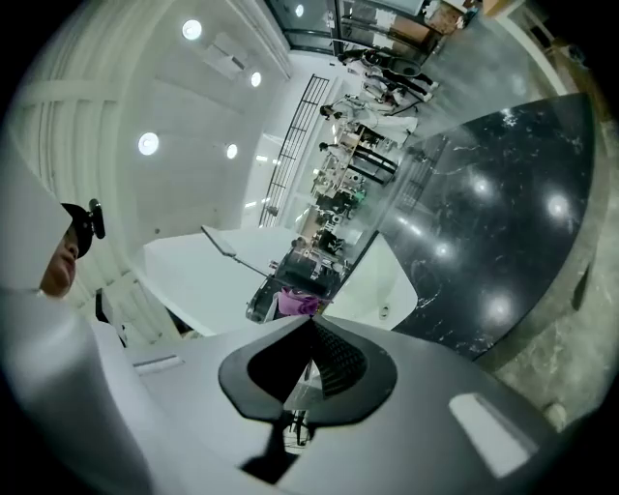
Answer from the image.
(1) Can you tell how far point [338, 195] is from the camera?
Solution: Approx. 407.7 centimeters
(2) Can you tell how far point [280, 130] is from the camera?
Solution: Approx. 481.9 centimeters
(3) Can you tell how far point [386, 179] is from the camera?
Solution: Approx. 225.2 centimeters
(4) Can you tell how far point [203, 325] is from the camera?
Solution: Approx. 82.8 centimeters
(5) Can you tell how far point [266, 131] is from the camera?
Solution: Approx. 492.2 centimeters
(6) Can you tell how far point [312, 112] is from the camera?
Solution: Approx. 433.3 centimeters
